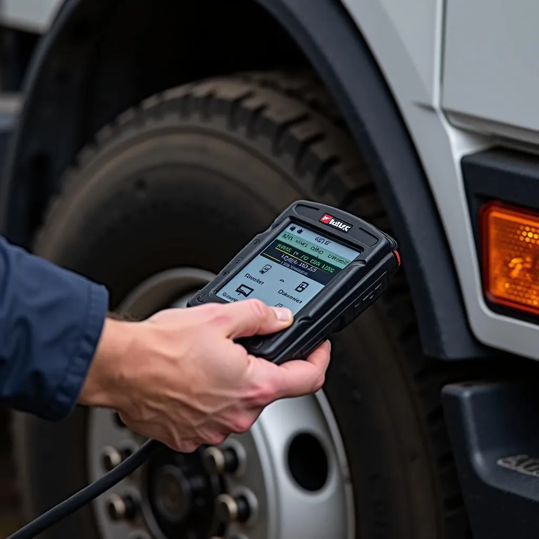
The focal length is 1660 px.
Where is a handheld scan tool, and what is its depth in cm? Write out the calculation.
Position in the image: (307, 276)
Endpoints: (187, 306), (391, 238)
Size in the image = √((391 - 187)² + (306 - 238)²) = 215 px
Physical size ≈ 15.5 cm
Depth = focal length × physical size / size in the image = 1660 × 15.5 / 215 = 119.7 cm
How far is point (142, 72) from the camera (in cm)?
176.1
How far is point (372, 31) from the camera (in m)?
1.30
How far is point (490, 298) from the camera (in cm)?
125.2
